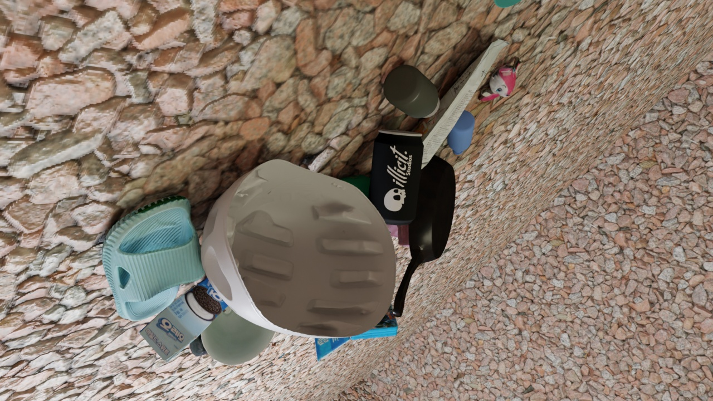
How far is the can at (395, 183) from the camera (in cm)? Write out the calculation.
Endpoints: (398, 130), (389, 224)
True size ≈ 15.3 cm
Size in the image = √((398 − 389)² + (224 − 130)²) = 94 px
Focal length ≈ 510 px
Depth = focal length × true size / size in the image = 510 × 15.3 / 94 = 83.0 cm
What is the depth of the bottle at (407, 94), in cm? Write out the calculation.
Endpoints: (389, 73), (434, 113)
True size ≈ 8.9 cm
Size in the image = √((434 − 389)² + (113 − 73)²) = 60 px
Depth = focal length × true size / size in the image = 510 × 8.9 / 60 = 75.7 cm
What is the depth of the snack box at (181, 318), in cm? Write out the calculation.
Endpoints: (153, 349), (213, 297)
True size ≈ 11.6 cm
Size in the image = √((213 − 153)² + (349 − 297)²) = 79 px
Depth = focal length × true size / size in the image = 510 × 11.6 / 79 = 74.9 cm
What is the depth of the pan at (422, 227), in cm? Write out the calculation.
Endpoints: (437, 156), (401, 315)
True size ≈ 32.7 cm
Size in the image = √((437 − 401)² + (315 − 156)²) = 163 px
Depth = focal length × true size / size in the image = 510 × 32.7 / 163 = 102.3 cm
